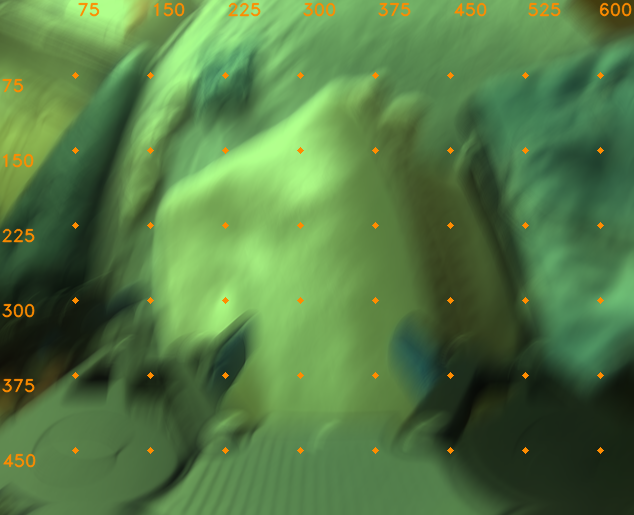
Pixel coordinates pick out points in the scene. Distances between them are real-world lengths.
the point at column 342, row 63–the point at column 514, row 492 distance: 54.7 cm
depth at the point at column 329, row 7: 53.1 cm
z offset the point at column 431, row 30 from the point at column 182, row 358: 28.4 cm
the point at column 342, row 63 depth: 46.7 cm
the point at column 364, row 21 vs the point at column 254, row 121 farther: the point at column 254, row 121
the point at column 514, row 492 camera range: 3.8 cm
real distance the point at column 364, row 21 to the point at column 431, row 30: 13.7 cm
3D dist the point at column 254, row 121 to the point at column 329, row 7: 27.9 cm
